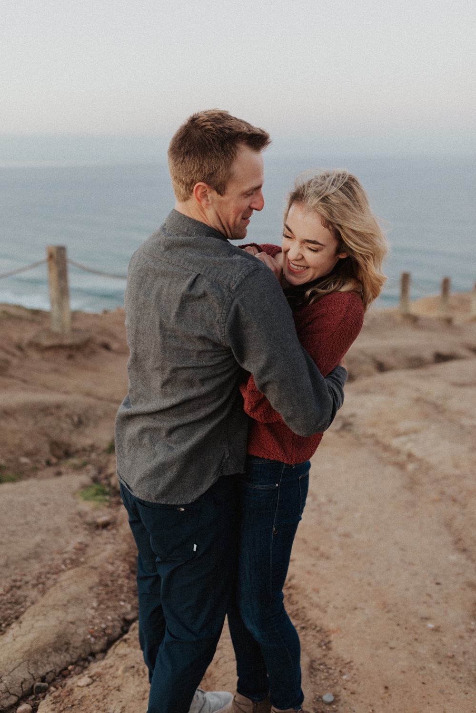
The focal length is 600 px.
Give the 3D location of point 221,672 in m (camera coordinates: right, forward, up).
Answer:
(-0.08, 2.71, -1.44)

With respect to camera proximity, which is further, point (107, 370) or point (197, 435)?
point (107, 370)

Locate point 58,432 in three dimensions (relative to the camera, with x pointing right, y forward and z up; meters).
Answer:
(-1.65, 5.48, -0.70)

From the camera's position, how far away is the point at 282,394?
1.57 meters

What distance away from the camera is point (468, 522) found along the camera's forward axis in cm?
409

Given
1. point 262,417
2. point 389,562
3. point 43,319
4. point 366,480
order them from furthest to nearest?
point 43,319, point 366,480, point 389,562, point 262,417

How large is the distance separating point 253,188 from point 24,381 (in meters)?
5.74

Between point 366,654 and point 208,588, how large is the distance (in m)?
1.34

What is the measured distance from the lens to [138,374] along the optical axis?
1837 mm

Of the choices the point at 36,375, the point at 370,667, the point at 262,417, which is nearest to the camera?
the point at 262,417

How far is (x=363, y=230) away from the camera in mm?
1795

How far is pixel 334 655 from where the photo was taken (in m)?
2.83

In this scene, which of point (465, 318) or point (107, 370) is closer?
point (107, 370)

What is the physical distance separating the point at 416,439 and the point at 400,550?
1.71 m

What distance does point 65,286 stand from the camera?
26.3ft

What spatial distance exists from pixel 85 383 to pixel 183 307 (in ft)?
18.9

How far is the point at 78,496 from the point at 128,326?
2874 millimetres

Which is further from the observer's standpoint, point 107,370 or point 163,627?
point 107,370

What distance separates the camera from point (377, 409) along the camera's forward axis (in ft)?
19.9

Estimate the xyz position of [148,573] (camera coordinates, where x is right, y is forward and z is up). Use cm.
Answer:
(-32, 212, -77)

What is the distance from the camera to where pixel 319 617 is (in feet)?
10.3

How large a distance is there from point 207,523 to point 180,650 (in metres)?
0.44

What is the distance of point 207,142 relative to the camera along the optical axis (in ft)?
5.26
